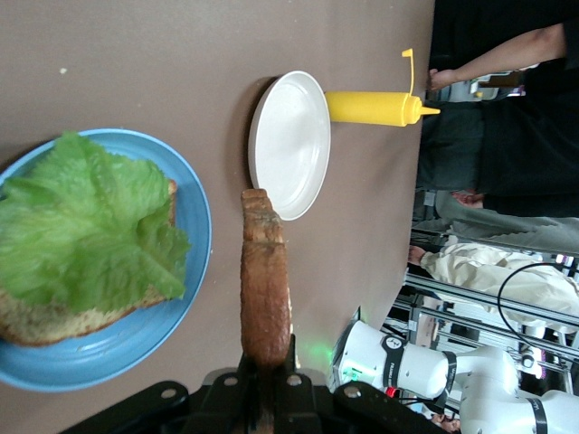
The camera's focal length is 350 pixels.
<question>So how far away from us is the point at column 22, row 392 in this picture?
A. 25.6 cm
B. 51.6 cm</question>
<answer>A. 25.6 cm</answer>
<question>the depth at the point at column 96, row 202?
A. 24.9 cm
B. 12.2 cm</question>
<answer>A. 24.9 cm</answer>
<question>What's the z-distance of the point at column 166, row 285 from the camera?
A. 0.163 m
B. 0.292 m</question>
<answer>B. 0.292 m</answer>
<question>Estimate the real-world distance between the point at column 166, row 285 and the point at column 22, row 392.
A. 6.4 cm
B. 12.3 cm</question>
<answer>B. 12.3 cm</answer>
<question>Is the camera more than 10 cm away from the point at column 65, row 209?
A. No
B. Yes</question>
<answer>B. Yes</answer>
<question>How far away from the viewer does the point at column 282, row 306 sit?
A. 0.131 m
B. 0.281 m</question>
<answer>A. 0.131 m</answer>
